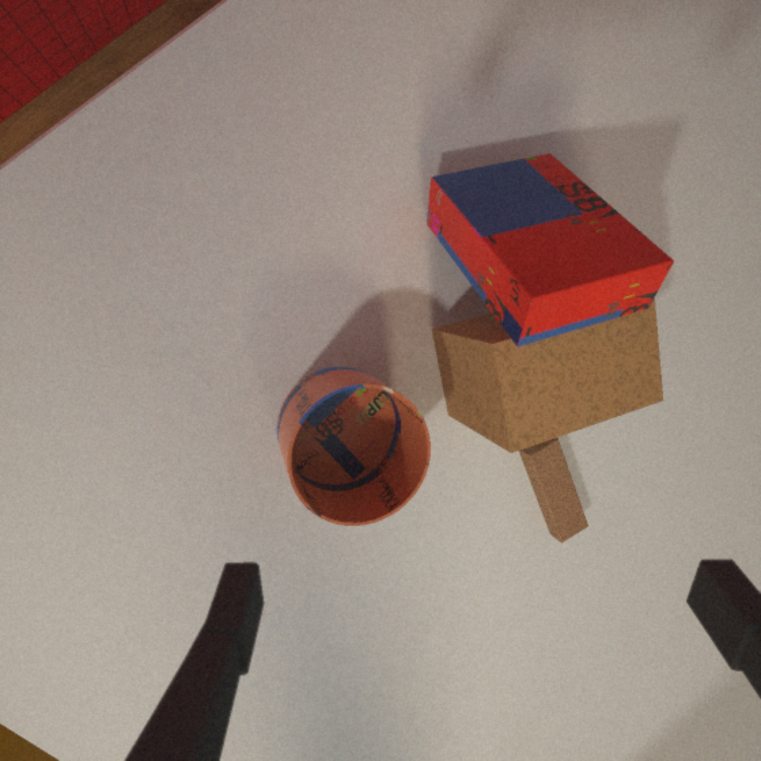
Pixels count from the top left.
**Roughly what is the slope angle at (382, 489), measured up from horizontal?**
about 90°

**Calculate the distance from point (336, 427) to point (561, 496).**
about 15.1 centimetres

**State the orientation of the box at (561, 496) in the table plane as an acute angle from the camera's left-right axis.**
about 66°

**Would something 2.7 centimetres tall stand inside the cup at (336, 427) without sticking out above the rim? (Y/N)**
Y

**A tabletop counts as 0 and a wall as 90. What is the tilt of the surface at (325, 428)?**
about 0°

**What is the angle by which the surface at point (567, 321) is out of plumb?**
about 52°

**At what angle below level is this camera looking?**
about 70°

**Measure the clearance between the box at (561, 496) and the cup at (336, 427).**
about 8.2 centimetres

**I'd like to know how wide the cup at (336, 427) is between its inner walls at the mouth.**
about 6.5 centimetres

